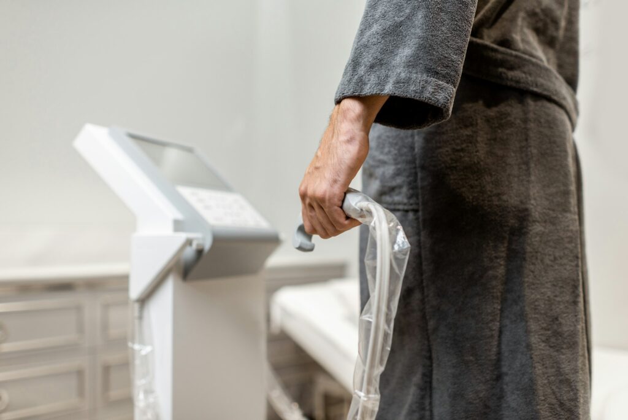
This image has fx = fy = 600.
The handle grip located at 346,207 or the machine control panel located at 223,208, farther from camera?
machine control panel
Now find how far the handle grip located at 346,207 is from the machine control panel located at 223,208. Use m. Digits only.
0.50
